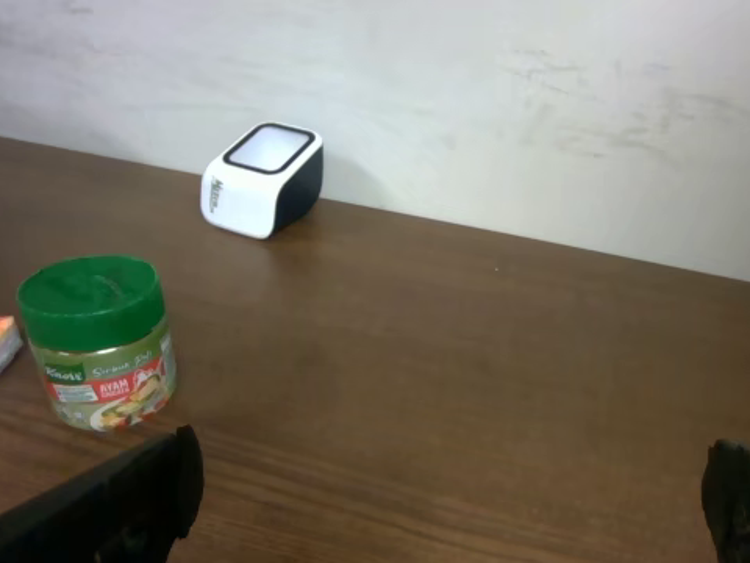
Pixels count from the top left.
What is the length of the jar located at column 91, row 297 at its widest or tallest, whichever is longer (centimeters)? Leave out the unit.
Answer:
9.9
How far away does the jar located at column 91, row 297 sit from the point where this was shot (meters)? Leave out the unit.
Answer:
0.267
